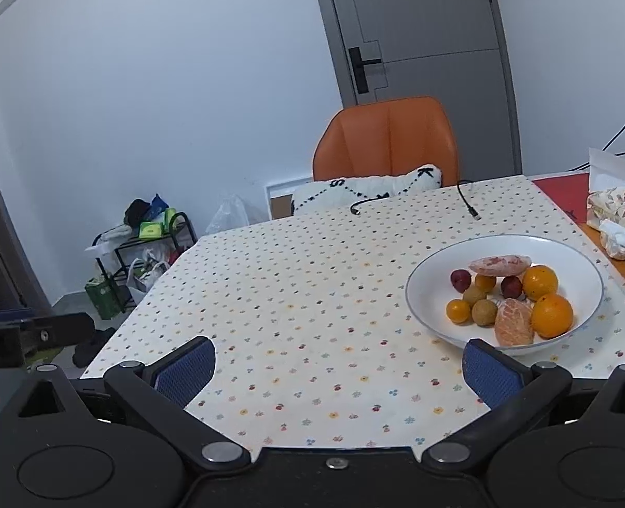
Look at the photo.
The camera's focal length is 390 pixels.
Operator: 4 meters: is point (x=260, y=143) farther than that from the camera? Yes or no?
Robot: No
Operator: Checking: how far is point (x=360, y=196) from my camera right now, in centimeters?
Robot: 113.2 centimeters
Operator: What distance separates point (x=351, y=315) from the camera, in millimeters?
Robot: 448 millimeters
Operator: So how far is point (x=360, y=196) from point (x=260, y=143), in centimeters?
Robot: 103.8 centimeters
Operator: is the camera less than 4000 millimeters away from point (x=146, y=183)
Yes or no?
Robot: Yes
